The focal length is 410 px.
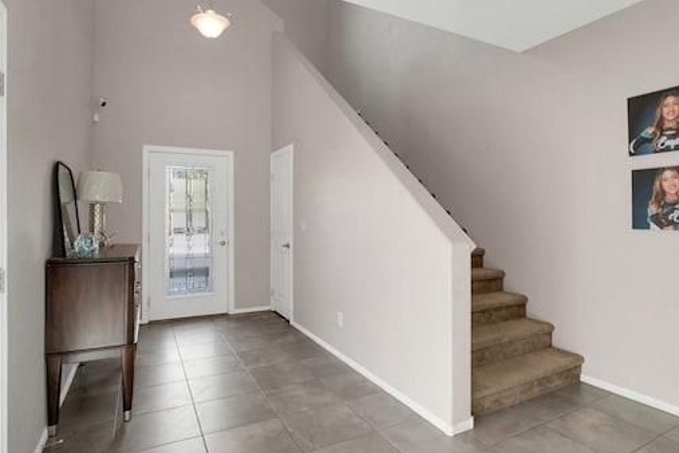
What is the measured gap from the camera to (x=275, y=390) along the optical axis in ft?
10.3

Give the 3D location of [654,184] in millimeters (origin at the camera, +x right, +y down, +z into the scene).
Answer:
(2094, -281, 2591)

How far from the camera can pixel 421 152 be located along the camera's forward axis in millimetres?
4797

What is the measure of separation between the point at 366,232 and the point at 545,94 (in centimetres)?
187

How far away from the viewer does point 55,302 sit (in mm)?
2530

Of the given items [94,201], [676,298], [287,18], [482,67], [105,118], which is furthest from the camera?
[287,18]

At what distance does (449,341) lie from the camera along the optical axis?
246 cm

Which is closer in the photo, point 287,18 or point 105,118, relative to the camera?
point 105,118

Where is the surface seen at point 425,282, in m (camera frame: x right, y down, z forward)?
(0.57, 0.36, 2.67)

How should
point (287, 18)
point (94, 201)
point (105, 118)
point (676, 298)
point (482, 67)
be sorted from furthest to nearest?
1. point (287, 18)
2. point (105, 118)
3. point (482, 67)
4. point (94, 201)
5. point (676, 298)

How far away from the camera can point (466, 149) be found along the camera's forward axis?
13.5ft

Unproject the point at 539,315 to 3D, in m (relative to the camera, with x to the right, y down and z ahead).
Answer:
(1.72, 0.76, 3.42)

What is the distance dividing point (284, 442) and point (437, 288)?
1275 mm

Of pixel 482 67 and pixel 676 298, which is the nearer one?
pixel 676 298

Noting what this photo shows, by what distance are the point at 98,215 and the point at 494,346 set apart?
327 centimetres

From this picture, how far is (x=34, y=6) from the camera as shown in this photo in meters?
2.27

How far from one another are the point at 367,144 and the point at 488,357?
1898 mm

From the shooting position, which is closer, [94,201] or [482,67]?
[94,201]

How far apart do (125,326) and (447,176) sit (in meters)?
3.24

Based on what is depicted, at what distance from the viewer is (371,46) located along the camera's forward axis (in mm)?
5714

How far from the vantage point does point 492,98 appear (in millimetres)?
3776

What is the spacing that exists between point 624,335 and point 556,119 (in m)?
1.71

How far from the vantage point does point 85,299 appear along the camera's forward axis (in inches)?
103
